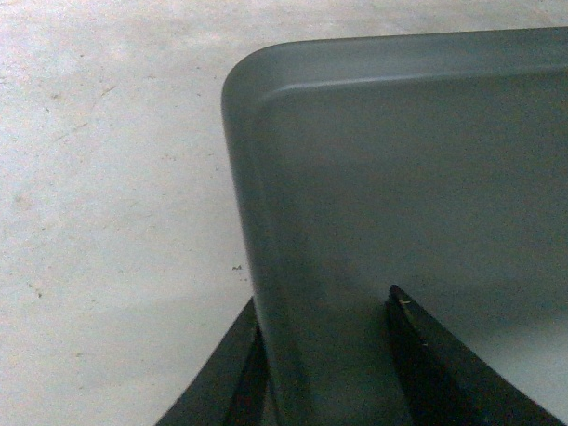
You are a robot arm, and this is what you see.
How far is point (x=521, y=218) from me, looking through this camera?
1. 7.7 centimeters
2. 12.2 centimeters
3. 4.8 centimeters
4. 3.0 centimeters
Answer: 2.
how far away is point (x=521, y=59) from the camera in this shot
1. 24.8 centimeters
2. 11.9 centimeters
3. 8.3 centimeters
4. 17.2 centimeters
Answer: 4.
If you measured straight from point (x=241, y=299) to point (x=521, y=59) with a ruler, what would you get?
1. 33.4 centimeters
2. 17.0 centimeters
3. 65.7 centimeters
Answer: 2.
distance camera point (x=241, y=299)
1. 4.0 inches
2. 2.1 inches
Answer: 1.
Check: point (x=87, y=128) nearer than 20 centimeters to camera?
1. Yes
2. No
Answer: 1.
